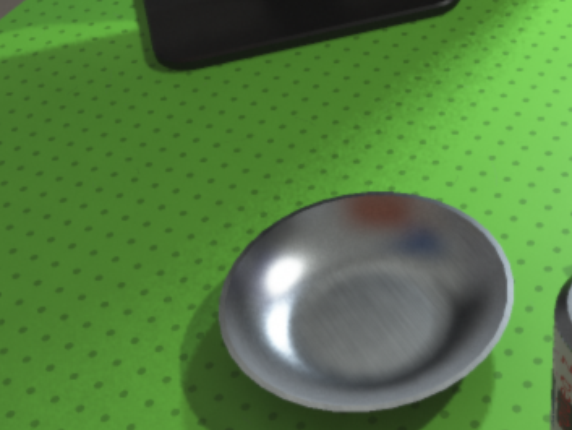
Input: Who's farther from the camera here, point (x=370, y=103) or point (x=169, y=315)?
Output: Point (x=370, y=103)
Input: Estimate depth: the bowl seen at (x=367, y=301). A rough figure will do.
Output: 51 centimetres
Input: Range to point (x=193, y=276)? A rough figure will do.
Output: 55 centimetres
Input: Checking: how far is point (x=501, y=301) from my camera right now? A rough figure will do.
Output: 48 centimetres
Input: Point (x=320, y=242) is how far from the camera? A rough figure will do.
Output: 54 centimetres
